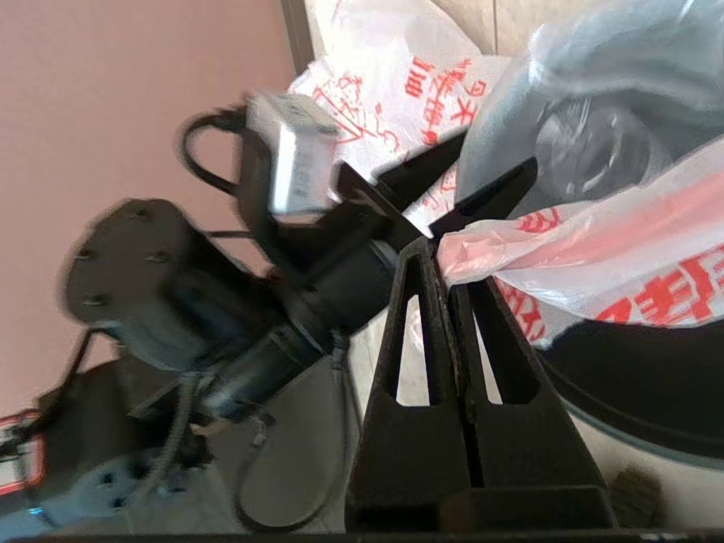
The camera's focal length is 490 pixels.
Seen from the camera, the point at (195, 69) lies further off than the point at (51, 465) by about 35.0 cm.
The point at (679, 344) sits 31.5 cm from the camera.
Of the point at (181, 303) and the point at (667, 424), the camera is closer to the point at (181, 303).
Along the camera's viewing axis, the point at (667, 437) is 27.3 cm out.
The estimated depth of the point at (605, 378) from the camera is 31.5 cm.
